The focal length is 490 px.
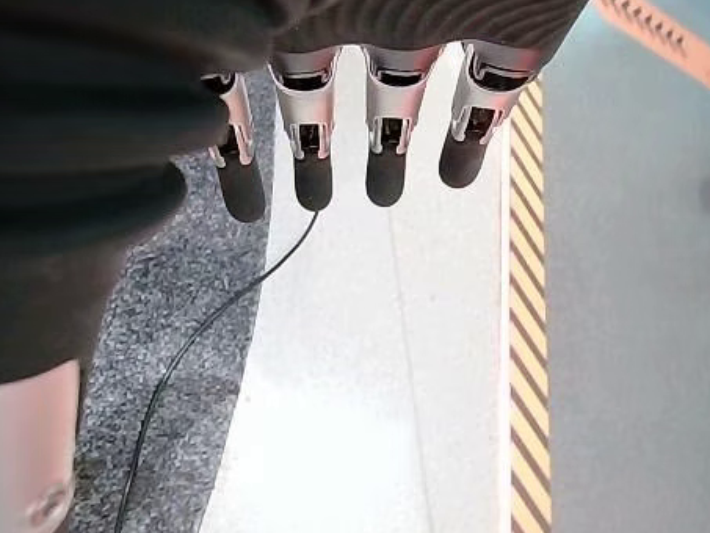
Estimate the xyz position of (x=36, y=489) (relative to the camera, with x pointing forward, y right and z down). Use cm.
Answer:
(6.8, -4.6, 3.2)

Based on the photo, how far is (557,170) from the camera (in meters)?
1.066

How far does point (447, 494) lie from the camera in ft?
2.274

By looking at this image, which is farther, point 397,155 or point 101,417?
point 101,417

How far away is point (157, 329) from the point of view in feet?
1.801

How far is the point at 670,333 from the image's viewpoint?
1060mm

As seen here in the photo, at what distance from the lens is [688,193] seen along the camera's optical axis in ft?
4.119

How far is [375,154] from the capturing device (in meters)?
0.181

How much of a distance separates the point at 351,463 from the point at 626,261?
0.772 metres

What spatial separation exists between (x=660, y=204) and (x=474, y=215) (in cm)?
56.9

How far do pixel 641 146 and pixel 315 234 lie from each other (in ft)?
3.060

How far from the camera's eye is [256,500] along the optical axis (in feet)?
1.802

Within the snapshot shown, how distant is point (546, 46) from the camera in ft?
0.343

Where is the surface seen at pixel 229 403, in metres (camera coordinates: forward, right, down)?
(0.567, -0.146, 0.161)

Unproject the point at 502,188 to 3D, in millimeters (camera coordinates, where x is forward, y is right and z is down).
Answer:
(968, 281, -145)

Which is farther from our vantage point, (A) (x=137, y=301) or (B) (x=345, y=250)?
(B) (x=345, y=250)

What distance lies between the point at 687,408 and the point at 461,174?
1094 millimetres

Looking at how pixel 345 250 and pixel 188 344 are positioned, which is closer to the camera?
pixel 188 344

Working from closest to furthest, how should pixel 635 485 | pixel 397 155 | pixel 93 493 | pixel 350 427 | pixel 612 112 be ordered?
1. pixel 397 155
2. pixel 93 493
3. pixel 350 427
4. pixel 635 485
5. pixel 612 112

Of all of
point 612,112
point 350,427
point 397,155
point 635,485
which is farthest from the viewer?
point 612,112

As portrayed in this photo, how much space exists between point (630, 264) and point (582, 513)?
531 mm

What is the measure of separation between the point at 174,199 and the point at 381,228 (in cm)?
72.1

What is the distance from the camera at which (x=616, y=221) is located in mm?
1098
